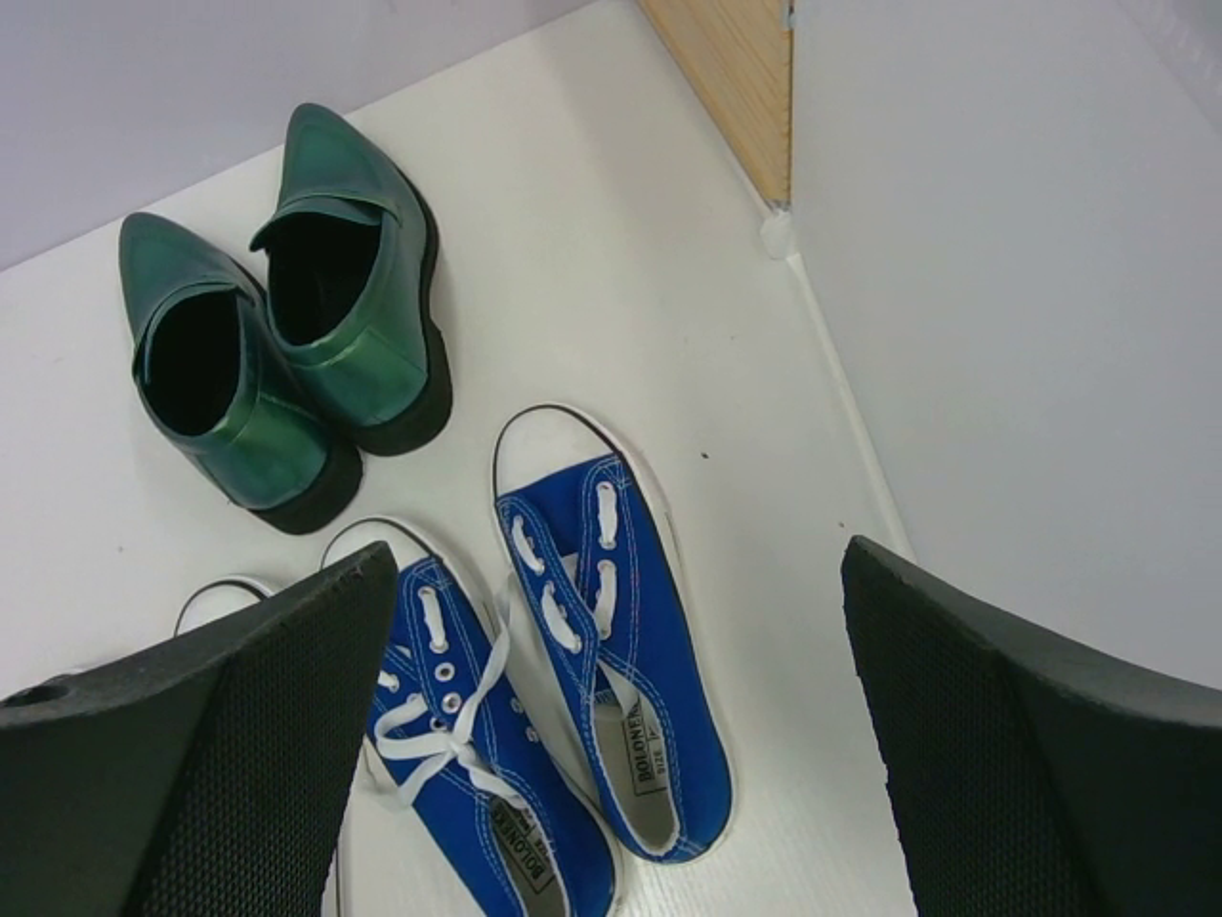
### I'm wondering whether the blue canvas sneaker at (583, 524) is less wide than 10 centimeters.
Yes.

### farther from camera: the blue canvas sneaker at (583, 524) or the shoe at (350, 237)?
The shoe.

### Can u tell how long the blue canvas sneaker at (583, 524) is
24.5 centimeters.

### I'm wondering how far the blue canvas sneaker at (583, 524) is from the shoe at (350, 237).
25.1 centimeters.

